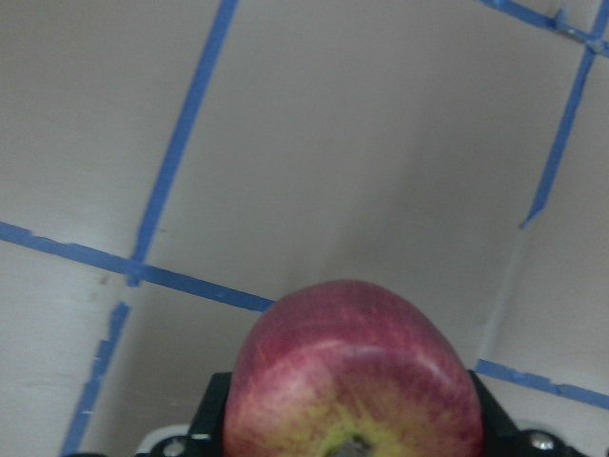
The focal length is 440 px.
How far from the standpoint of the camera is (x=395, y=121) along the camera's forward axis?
11.02 inches

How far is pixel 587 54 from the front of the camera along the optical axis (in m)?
0.298

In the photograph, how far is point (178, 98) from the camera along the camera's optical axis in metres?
0.260

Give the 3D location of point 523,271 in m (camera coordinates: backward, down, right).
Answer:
(-0.297, 0.028, 0.146)

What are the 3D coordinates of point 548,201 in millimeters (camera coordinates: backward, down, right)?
(-298, -20, 163)

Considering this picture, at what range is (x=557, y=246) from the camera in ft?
0.985

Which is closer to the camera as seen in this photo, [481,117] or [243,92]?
[243,92]

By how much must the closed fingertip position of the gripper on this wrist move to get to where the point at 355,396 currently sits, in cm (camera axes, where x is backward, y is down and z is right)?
(4.1, -1.2, 0.1)

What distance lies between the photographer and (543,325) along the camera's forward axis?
11.86 inches

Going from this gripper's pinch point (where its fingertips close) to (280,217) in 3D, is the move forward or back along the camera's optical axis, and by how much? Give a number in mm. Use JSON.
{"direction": "forward", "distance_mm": 112}

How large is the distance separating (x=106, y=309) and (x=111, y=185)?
2.89 inches

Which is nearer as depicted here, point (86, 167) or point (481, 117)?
point (86, 167)

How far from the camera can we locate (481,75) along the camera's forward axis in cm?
28.7

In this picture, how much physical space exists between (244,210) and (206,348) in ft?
0.285

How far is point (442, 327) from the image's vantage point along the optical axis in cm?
29.0

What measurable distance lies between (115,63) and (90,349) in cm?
16.8

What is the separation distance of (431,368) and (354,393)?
0.022 m

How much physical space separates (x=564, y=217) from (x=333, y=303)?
235mm

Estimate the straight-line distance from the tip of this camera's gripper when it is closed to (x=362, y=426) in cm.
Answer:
4.1

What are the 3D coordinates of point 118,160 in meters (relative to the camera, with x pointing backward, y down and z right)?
(-0.257, -0.041, -0.110)

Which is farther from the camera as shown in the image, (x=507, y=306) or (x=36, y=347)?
(x=507, y=306)

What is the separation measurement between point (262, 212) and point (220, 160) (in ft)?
0.132

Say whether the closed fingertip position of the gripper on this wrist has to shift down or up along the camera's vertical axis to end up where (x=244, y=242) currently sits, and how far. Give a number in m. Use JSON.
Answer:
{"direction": "up", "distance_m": 0.050}

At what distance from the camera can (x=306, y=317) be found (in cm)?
13.3

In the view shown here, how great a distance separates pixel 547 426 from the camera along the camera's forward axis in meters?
0.303
